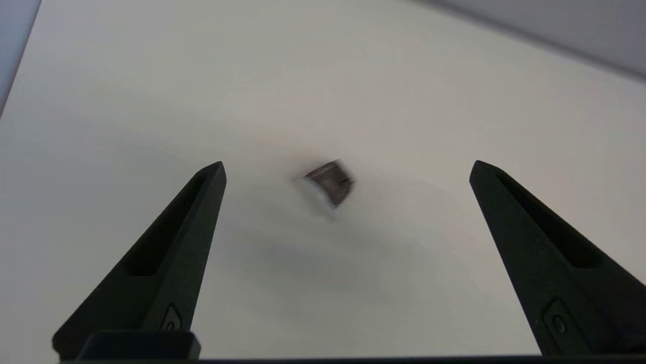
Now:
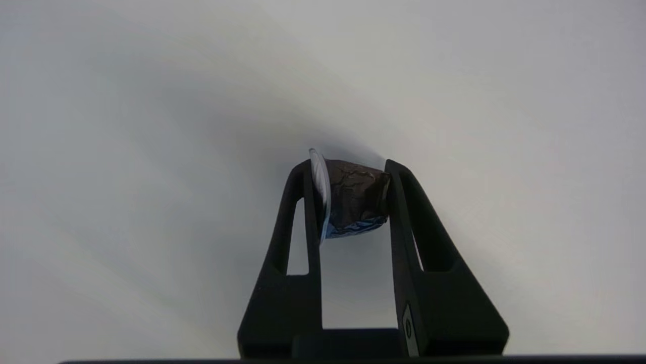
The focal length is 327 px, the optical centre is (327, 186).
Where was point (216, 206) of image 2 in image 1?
[235, 220]
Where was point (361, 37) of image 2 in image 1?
[294, 87]
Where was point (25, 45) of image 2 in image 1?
[91, 158]
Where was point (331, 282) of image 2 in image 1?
[325, 248]
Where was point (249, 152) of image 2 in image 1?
[246, 180]
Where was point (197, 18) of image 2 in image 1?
[191, 108]
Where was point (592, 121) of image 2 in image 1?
[456, 92]
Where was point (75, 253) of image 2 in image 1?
hidden
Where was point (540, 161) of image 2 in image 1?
[433, 127]
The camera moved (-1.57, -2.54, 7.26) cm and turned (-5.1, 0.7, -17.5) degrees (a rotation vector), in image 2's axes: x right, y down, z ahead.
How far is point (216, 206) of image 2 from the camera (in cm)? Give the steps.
In image 1: (235, 220)
Lens distortion: small
Corrected for the turn = (235, 220) rotated by (5.1, -0.7, 17.5) degrees = (229, 161)
Shift in y = 161 - 206 = -45 px
Pixels from centre = 161 - 186 = -25 px
Depth = (focal length × move down - pixels from centre × move ahead) / shift = (327 × (-2.54) - (-25) × 7.26) / (-45) = (-830.58 - (-181.5)) / (-45) = -649.08 / (-45) = 14.4 cm
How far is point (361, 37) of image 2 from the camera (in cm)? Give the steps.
In image 1: (294, 87)
Lens distortion: small
Corrected for the turn = (294, 87) rotated by (5.1, -0.7, 17.5) degrees = (326, 48)
Shift in x = 326 - 361 = -35 px
Pixels from centre = 326 - 327 = -1 px
Depth = (focal length × move right - pixels from centre × move ahead) / shift = (327 × (-1.57) - (-1) × 7.26) / (-35) = (-513.39 - (-7.26)) / (-35) = -506.13 / (-35) = 14.5 cm
